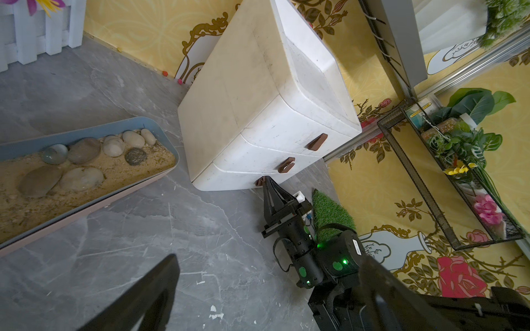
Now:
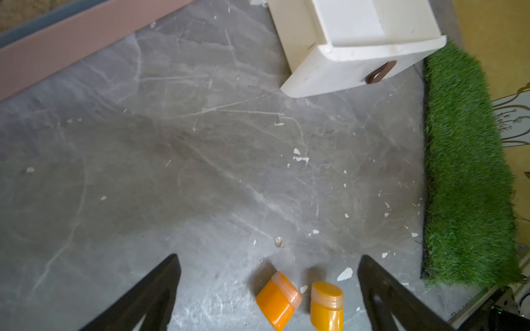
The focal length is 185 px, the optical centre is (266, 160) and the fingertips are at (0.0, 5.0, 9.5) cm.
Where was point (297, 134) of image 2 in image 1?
[215, 290]
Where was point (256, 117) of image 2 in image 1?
[180, 279]
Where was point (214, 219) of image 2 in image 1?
out of view
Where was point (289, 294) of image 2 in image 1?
out of view
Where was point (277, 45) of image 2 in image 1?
[208, 211]
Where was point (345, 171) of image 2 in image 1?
[255, 321]
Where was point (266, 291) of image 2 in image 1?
out of view
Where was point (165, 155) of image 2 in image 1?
out of view
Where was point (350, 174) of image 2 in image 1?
[259, 324]
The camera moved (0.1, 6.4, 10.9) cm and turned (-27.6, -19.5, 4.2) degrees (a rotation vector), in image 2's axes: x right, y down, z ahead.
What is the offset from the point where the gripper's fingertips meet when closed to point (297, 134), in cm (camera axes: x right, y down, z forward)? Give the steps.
Same point in image 1: (215, 290)
Lens distortion: small, but non-square pixels can throw off triangulation
Depth by eye ≈ 24.0 cm
Right of the camera ≈ 4.0 cm
Down from the camera ≈ -3.2 cm
From the fingertips = (right, down, depth) − fingertips = (4.0, -3.2, 24.0) − (0.0, 5.0, 9.5) = (4.0, -8.2, 14.5) cm
Between the fingers? no
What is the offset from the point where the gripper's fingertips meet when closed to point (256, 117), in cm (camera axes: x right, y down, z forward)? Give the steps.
Same point in image 1: (180, 279)
Lens distortion: small, but non-square pixels can throw off triangulation
Depth by eye ≈ 22.0 cm
Right of the camera ≈ -1.3 cm
Down from the camera ≈ -4.8 cm
From the fingertips = (right, down, depth) − fingertips = (-1.3, -4.8, 22.0) − (0.0, 5.0, 9.5) = (-1.3, -9.8, 12.5) cm
Between the fingers? no
